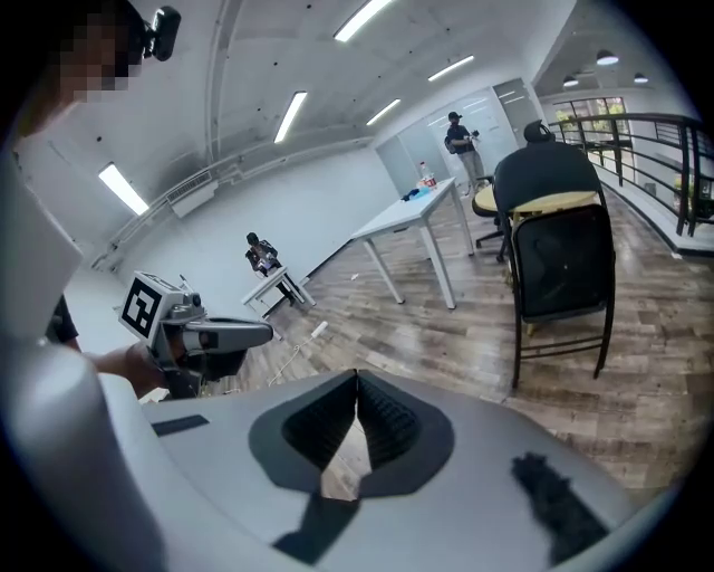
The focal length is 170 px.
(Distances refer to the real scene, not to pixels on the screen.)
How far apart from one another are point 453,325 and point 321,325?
1452 mm

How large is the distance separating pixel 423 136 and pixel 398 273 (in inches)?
205.09

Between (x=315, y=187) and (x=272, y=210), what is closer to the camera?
(x=272, y=210)

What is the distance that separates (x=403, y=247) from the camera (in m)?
2.59

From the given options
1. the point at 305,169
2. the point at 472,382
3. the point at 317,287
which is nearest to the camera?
the point at 472,382

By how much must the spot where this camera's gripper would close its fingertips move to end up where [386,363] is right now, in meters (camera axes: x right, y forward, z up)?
(0.187, 1.004, -0.486)

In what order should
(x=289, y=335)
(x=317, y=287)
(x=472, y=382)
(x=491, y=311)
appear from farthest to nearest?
(x=317, y=287)
(x=289, y=335)
(x=491, y=311)
(x=472, y=382)

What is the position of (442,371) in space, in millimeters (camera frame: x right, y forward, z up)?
(471, 856, -489)

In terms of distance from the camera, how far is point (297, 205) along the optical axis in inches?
152.57

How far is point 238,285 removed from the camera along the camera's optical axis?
316.9cm

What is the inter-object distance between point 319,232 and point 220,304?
292.2 cm

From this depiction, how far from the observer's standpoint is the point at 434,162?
174.29 inches

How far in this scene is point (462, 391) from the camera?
2.322 ft

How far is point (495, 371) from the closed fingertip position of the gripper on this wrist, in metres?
0.99

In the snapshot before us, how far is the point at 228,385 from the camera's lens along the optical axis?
195.9 centimetres

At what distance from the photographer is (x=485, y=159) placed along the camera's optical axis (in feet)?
11.22

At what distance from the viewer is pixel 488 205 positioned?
1.870ft

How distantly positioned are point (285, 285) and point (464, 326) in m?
3.20

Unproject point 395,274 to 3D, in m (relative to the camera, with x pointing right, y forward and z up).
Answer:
(0.428, 2.045, 0.157)

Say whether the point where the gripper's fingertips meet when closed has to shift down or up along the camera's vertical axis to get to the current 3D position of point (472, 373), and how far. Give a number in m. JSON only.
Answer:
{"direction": "down", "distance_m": 0.414}

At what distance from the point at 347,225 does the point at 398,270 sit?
10.622 feet

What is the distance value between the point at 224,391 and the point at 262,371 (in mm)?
958

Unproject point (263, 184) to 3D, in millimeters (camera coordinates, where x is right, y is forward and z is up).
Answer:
(-2353, 3366, 2474)

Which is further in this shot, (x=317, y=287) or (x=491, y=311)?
(x=317, y=287)

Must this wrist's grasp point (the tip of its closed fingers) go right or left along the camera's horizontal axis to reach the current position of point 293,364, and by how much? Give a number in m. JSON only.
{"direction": "left", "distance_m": 0.712}

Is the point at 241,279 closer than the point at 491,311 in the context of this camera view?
No

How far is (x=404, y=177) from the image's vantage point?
17.459 ft
